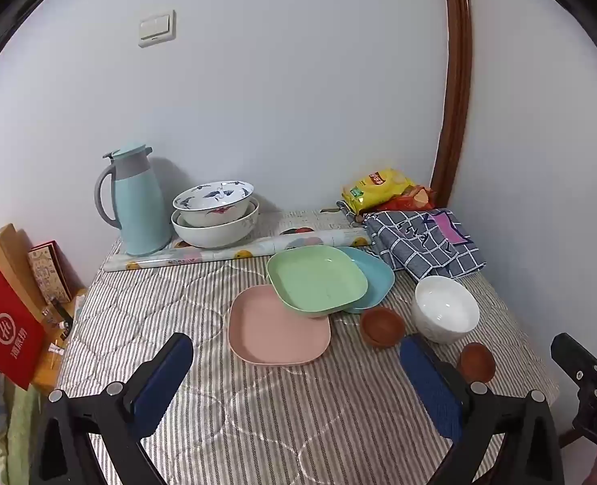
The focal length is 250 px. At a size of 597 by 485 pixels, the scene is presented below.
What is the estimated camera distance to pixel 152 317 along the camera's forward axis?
0.354 metres

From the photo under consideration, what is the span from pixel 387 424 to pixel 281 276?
273mm

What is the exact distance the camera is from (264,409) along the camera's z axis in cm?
25.0

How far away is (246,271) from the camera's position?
461 mm

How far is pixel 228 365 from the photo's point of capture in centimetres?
30.1

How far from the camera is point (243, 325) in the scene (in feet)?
1.154

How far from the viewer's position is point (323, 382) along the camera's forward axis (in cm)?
28.5

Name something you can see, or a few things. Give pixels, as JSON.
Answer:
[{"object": "cream light switch", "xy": [157, 28]}]

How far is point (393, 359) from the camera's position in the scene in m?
0.311

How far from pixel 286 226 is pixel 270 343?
323 millimetres

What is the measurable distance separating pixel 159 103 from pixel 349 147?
491 mm

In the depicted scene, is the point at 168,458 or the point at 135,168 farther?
the point at 135,168

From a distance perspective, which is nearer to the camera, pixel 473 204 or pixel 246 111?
pixel 246 111

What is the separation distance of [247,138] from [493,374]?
676 mm

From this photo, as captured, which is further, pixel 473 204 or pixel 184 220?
pixel 473 204

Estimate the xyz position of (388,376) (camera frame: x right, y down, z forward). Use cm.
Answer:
(12.5, 18.2, 29.0)

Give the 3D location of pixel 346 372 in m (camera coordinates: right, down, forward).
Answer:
(0.066, 0.174, 0.297)

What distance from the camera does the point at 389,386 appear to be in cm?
27.4
